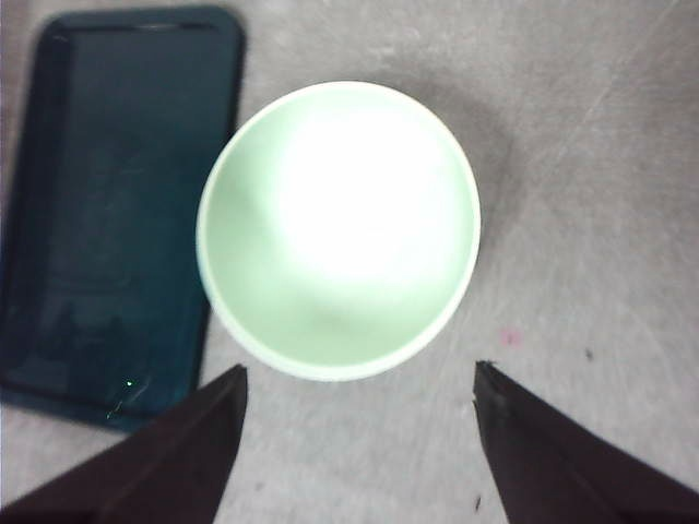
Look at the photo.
the tray at (110,209) to the bowl at (340,229) dist: 0.154m
the tray at (110,209) distance to camera: 0.320m
farther-by the spot at (19,201) vs the spot at (557,335): 0.088m
sensor-to-bowl at (340,229) distance: 0.285m
real distance the spot at (19,201) to the spot at (57,249): 0.048m
front-most of the spot at (78,483), the spot at (206,147): The spot at (78,483)
the spot at (280,417) camera range: 0.285m
